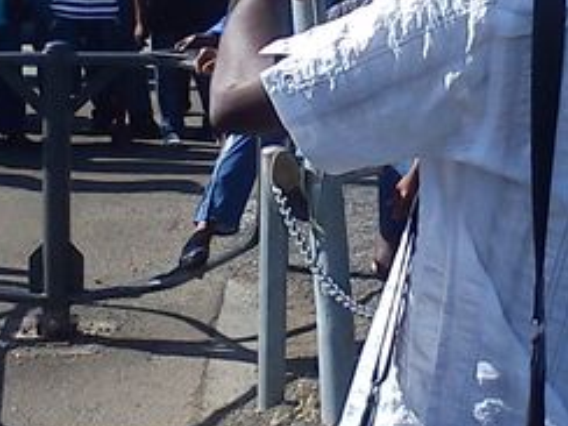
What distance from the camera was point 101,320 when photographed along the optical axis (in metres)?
6.80

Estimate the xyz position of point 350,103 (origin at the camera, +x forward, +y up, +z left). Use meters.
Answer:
(2.03, 0.14, -0.08)

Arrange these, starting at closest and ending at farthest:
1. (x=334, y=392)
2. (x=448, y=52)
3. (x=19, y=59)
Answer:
1. (x=448, y=52)
2. (x=334, y=392)
3. (x=19, y=59)

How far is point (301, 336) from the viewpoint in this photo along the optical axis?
6.55m

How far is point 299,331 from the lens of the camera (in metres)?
6.61

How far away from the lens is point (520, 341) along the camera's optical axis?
2.09 m

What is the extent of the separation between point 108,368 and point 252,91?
419cm

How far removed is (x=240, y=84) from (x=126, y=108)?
9.59 m

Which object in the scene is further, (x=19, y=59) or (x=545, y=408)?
(x=19, y=59)

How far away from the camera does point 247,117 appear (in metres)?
2.14

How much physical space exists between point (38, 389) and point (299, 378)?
0.94 meters

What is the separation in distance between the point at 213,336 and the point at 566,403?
181 inches

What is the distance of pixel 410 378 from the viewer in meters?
2.20

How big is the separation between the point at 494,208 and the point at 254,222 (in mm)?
6032

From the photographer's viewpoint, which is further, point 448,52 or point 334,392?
point 334,392

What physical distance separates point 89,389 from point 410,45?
4150 millimetres

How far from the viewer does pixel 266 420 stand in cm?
552

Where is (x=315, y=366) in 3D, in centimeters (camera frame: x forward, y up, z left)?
(606, -57, -12)

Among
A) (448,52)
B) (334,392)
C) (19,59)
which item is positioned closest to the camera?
(448,52)

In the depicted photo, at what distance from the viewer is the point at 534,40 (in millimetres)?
1988

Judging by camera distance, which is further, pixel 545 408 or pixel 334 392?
pixel 334 392

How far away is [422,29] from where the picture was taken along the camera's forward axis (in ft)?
6.55

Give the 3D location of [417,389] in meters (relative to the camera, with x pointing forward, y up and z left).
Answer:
(2.18, -0.24, -0.18)
